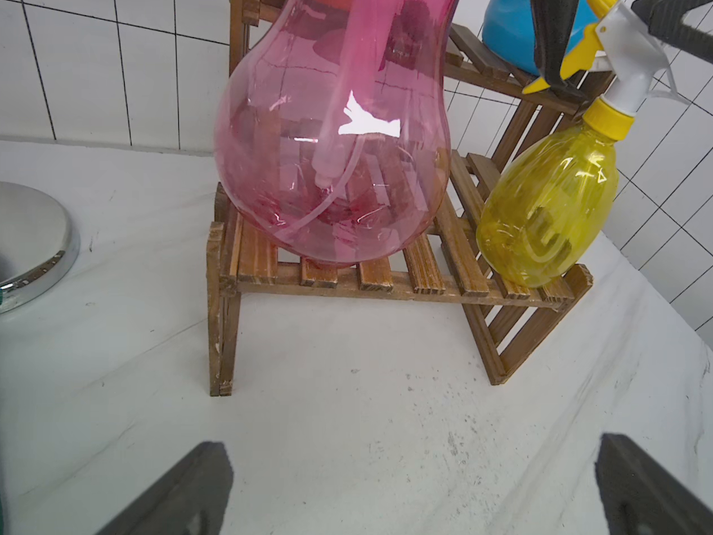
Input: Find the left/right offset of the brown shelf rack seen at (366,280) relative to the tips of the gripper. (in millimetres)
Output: left 20 millimetres
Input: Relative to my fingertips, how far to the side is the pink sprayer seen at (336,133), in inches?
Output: left 1.2 inches
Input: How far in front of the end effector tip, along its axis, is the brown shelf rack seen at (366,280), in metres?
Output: approx. 0.156 metres
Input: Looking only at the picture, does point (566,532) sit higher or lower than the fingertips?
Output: lower
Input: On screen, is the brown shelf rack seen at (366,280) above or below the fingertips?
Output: above
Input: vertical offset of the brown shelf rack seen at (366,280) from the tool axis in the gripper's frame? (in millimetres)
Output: down 51 millimetres
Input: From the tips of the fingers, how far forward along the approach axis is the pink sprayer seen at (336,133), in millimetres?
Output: approx. 136 millimetres
